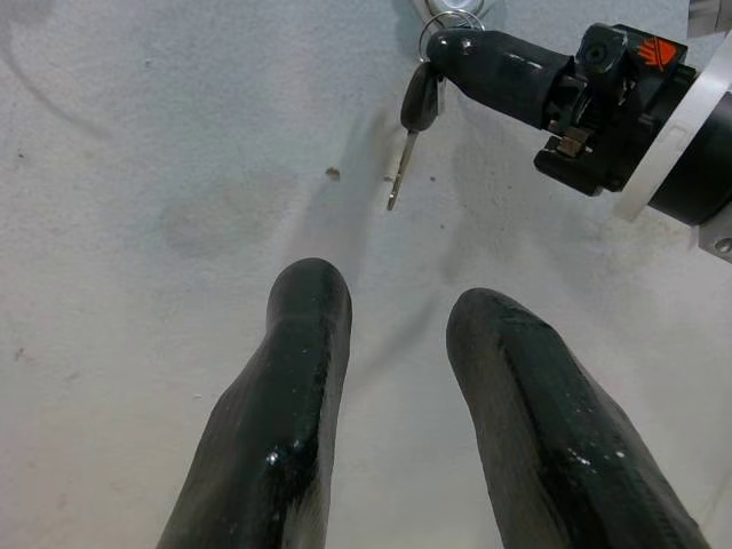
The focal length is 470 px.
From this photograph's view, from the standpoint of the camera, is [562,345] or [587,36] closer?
[562,345]

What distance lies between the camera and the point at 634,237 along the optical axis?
1.086ft

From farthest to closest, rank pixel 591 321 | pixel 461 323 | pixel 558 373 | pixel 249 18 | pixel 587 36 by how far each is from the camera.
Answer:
pixel 591 321 → pixel 249 18 → pixel 587 36 → pixel 461 323 → pixel 558 373

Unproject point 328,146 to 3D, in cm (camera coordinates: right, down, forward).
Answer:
(-2.3, -7.3, 26.1)

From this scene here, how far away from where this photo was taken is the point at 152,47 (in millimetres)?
221

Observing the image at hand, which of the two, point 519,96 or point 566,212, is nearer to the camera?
point 519,96

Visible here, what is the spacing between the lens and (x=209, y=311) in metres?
0.29

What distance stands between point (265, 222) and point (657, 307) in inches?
12.10

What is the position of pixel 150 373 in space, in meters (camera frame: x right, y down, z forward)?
(-0.143, 0.063, 0.301)

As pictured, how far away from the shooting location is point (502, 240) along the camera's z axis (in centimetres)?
31.2

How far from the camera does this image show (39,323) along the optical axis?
0.884 feet

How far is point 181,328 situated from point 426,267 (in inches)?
6.38

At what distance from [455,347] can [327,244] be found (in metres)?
0.19

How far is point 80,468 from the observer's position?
12.68 inches

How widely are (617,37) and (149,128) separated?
0.21 meters

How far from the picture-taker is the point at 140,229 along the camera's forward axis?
0.26 m

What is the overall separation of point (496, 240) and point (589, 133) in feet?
0.46

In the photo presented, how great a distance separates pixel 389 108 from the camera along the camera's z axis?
0.840 ft

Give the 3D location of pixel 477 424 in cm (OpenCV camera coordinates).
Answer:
(1.9, 2.7, 8.4)

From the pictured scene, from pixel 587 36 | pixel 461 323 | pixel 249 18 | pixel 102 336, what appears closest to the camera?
pixel 461 323

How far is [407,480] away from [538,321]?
0.35m

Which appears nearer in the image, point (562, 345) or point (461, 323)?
point (562, 345)

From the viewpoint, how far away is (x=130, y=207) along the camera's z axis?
25.2cm
